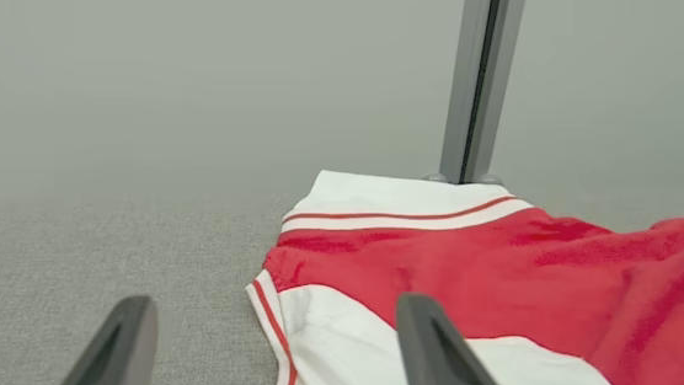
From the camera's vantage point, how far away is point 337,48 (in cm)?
73.5

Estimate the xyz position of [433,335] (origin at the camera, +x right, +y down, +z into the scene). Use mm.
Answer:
(15, 23, 95)

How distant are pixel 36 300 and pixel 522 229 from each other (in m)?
0.281

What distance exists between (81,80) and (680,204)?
630 mm

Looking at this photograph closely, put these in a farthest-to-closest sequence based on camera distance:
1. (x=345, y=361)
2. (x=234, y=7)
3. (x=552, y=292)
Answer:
1. (x=234, y=7)
2. (x=552, y=292)
3. (x=345, y=361)

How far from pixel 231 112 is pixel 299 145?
0.095 meters

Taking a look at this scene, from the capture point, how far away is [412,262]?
1.096ft

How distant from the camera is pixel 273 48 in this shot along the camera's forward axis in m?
0.726

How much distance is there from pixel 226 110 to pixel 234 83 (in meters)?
0.035

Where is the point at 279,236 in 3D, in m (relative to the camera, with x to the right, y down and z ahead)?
(-0.036, 0.027, 0.360)

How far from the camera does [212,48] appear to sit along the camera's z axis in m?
0.718

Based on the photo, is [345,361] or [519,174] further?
[519,174]

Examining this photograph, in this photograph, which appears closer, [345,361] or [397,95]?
[345,361]

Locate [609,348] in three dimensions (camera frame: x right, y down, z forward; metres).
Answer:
(0.118, 0.069, 0.266)

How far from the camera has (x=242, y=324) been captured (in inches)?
11.47

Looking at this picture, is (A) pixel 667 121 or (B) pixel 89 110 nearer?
(B) pixel 89 110

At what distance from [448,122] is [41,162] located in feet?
1.710

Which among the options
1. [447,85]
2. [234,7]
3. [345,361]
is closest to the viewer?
[345,361]

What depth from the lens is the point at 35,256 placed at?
352 millimetres

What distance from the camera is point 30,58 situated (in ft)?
2.287

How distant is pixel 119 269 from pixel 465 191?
221mm

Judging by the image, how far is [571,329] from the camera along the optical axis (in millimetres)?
289

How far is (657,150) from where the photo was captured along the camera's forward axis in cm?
82.9
